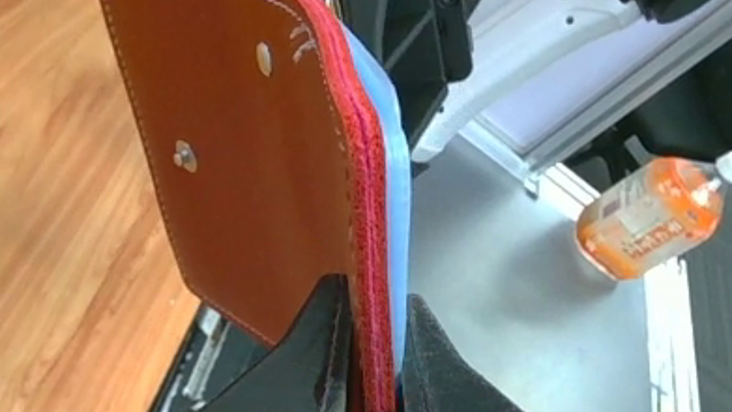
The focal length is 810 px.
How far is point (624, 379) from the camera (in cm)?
89.3
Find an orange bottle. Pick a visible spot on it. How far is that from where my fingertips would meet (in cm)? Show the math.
Where the fingertips would meet: at (379, 298), depth ≈ 14.9 cm
Orange bottle: at (652, 216), depth ≈ 89.9 cm
Ahead = object depth - fingertip depth = 89.9 - 14.9 = 75.0 cm
Right of the fingertips ≈ 30.1 cm
Down from the fingertips ≈ 0.2 cm
Distance = sqrt(ahead^2 + right^2 + down^2) = sqrt(75.0^2 + 30.1^2 + 0.2^2) = 80.8 cm
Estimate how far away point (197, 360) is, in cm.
58.1
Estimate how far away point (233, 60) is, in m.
0.16
